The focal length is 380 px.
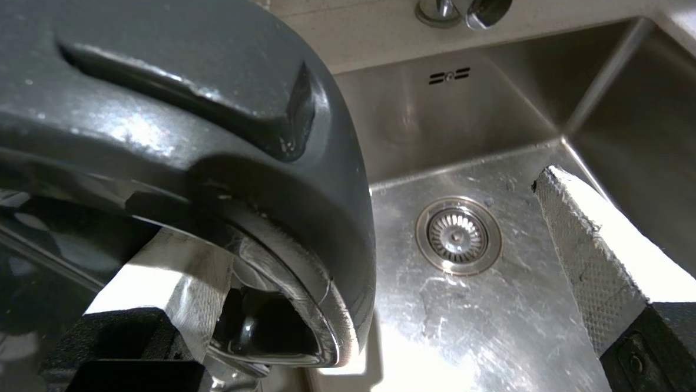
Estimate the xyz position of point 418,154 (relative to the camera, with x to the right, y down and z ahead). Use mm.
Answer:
(99, -58, 543)

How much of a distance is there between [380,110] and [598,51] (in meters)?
0.285

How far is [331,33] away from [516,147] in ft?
1.151

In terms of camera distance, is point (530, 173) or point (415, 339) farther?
point (530, 173)

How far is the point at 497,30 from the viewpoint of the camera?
0.423 metres

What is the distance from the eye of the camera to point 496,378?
0.437 m

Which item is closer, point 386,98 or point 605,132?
point 386,98

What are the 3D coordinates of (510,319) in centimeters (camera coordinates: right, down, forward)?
(20.3, 15.4, 47.2)

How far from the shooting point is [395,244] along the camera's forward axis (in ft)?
1.718

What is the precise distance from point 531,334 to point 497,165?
25.2 cm

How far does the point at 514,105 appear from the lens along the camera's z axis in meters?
0.507

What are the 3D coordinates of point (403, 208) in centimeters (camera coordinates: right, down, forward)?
(8.0, 1.9, 55.3)

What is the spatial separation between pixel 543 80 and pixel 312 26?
0.296m

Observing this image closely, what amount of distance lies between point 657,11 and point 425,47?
0.287 meters

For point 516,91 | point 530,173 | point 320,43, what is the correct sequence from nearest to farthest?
point 320,43 < point 516,91 < point 530,173

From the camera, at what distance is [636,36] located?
45.4 cm

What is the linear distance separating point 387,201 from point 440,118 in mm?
141

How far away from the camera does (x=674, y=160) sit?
0.449 meters

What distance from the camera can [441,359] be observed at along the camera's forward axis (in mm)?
448

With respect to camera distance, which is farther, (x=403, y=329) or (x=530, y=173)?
(x=530, y=173)

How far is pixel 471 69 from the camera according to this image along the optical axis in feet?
1.437

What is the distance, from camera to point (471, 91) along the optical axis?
18.28 inches

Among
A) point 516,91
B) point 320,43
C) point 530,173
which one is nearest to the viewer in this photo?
point 320,43
